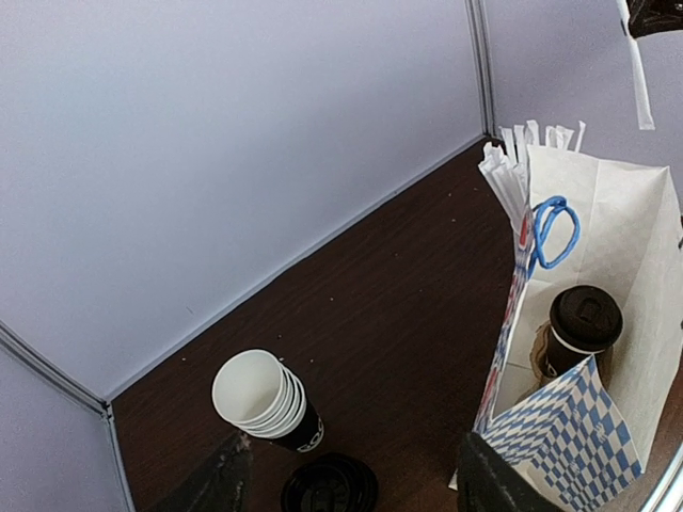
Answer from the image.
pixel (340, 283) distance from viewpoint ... 26 in.
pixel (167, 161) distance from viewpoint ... 20 in.
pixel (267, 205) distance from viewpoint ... 26 in.
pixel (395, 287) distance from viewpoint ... 24 in.
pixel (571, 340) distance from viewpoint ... 13 in.
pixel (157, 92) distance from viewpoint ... 18 in.
